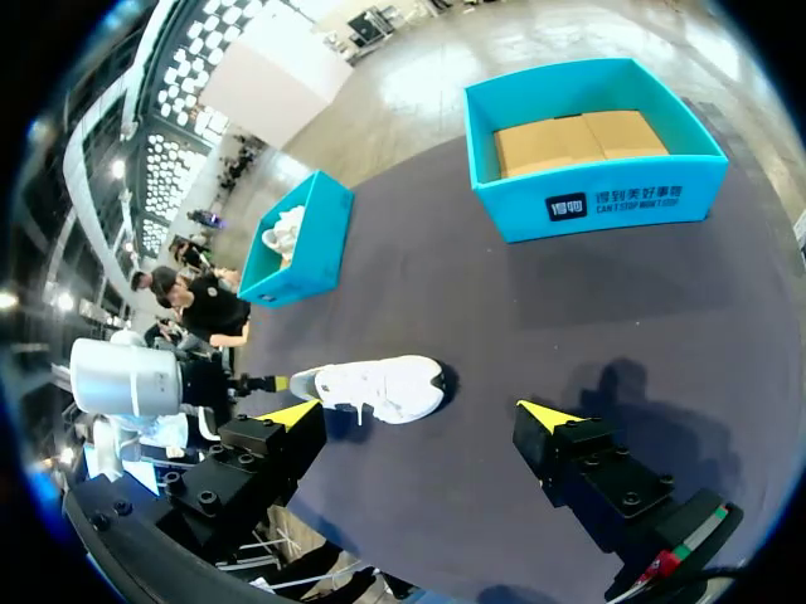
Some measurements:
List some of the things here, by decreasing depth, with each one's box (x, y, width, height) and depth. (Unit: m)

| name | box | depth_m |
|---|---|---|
| blue box | [238, 171, 116, 136] | 0.569 |
| brown cardboard box | [495, 111, 172, 68] | 0.404 |
| white shoe | [290, 355, 155, 70] | 0.363 |

